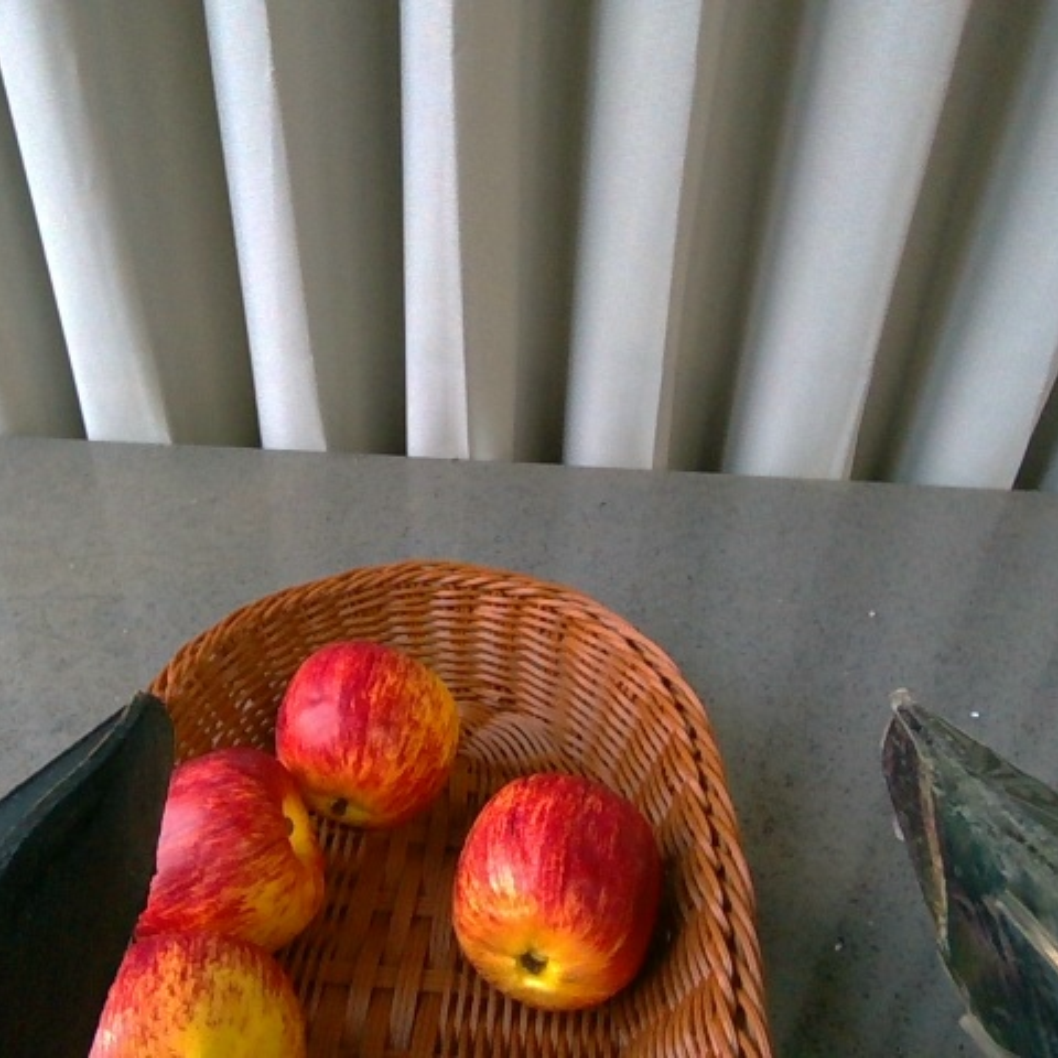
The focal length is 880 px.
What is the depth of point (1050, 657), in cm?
48.6
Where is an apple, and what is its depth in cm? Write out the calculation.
Location: (556, 898)
Opposite edges: (537, 1005), (575, 777)
Apparent span = √((575 − 537)² + (1005 − 777)²) = 231 px
True span ≈ 7.4 cm
Distance = focal length × true span ÷ apparent span = 880 × 7.4 ÷ 231 = 28.2 cm
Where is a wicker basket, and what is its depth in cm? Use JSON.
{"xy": [560, 684], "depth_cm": 41.7}
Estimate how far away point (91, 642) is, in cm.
50.8
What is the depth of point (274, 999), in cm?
24.6
